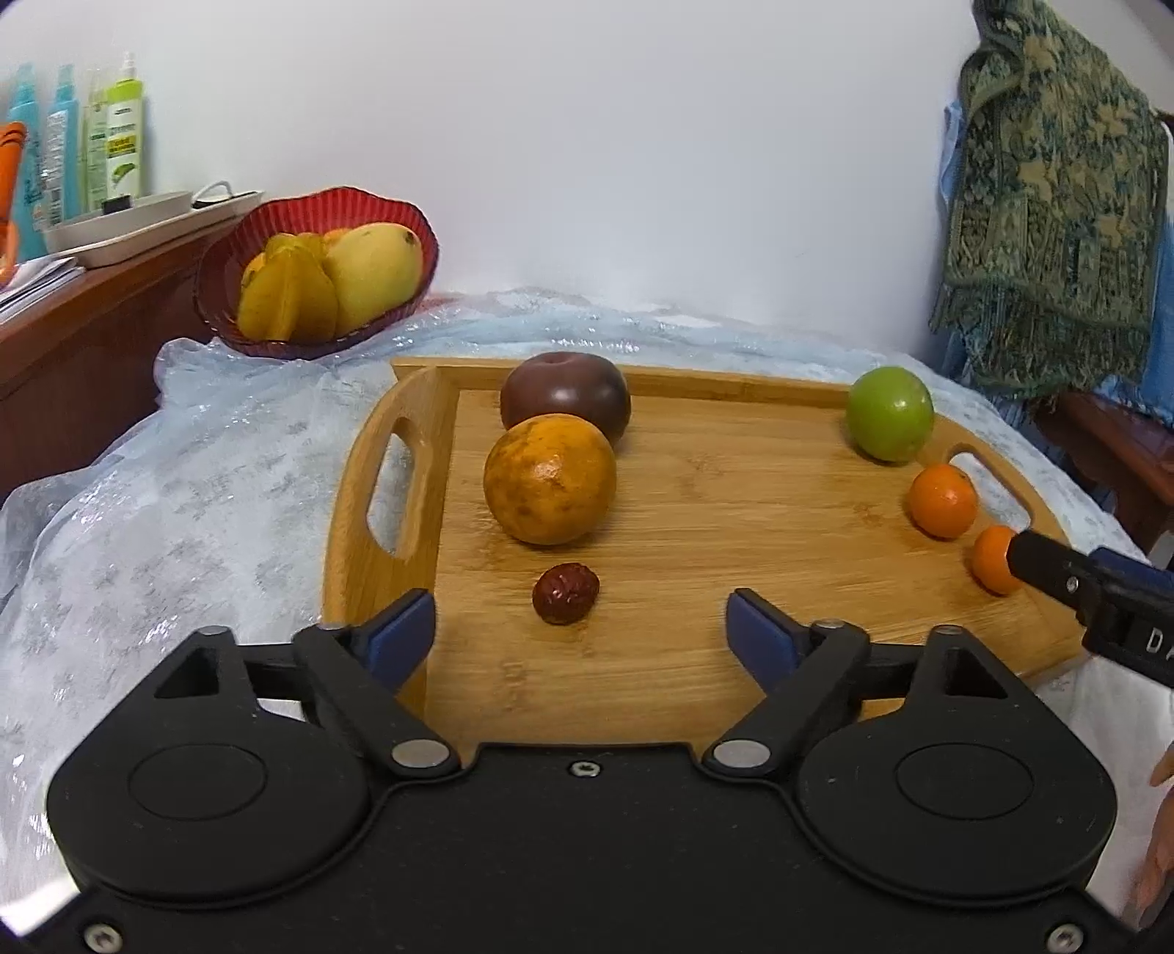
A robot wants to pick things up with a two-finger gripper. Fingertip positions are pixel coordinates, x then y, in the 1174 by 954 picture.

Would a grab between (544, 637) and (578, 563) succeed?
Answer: No

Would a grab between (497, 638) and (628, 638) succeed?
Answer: No

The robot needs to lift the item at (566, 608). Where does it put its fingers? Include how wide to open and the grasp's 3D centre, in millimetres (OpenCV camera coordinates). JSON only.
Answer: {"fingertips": [[500, 602], [626, 610]], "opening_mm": 45, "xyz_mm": [-7, 52, 191]}

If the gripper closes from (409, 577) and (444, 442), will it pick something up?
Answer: No

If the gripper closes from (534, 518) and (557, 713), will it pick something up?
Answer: No

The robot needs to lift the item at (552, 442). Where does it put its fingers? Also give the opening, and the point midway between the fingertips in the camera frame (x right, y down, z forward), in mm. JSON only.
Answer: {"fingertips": [[442, 528], [627, 467]], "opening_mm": 88, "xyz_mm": [-17, 14, 221]}

